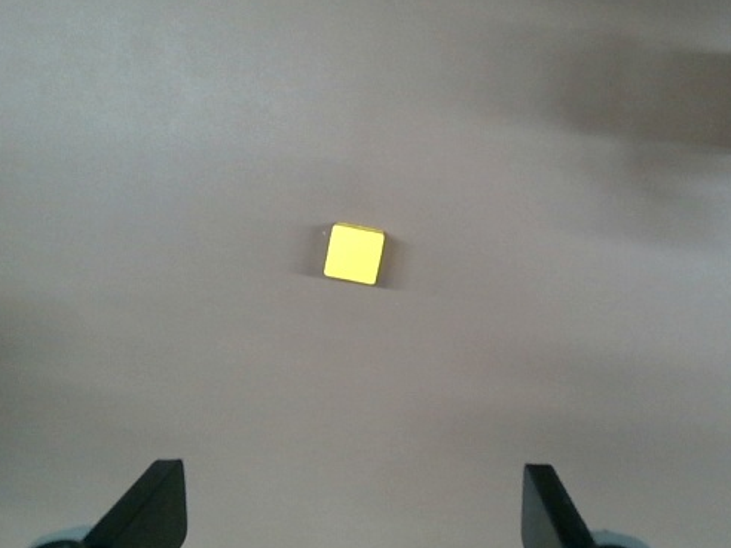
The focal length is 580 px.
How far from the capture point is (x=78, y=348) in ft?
2.063

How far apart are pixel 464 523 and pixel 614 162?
425 millimetres

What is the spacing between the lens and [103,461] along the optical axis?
0.647 metres

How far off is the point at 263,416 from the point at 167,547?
0.501 meters

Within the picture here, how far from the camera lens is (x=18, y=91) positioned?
0.592 m

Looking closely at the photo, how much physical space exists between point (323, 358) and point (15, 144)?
0.382 meters

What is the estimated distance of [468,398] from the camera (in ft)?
2.025

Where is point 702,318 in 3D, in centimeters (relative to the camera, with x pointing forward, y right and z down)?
(59.2, 36.0, 4.8)

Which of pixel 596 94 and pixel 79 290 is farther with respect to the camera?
pixel 79 290

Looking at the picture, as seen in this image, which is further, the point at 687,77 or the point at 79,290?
the point at 79,290

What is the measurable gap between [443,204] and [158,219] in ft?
0.966

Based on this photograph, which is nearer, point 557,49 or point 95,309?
point 557,49

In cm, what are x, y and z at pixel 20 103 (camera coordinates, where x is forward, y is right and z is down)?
(59.3, -34.7, -17.2)

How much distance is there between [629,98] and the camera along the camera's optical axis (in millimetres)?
563

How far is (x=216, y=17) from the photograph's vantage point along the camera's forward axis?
57.1cm

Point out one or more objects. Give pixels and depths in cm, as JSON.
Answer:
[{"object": "block", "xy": [357, 254], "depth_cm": 55.4}]

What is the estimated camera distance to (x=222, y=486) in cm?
64.5

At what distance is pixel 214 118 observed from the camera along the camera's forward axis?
0.586m
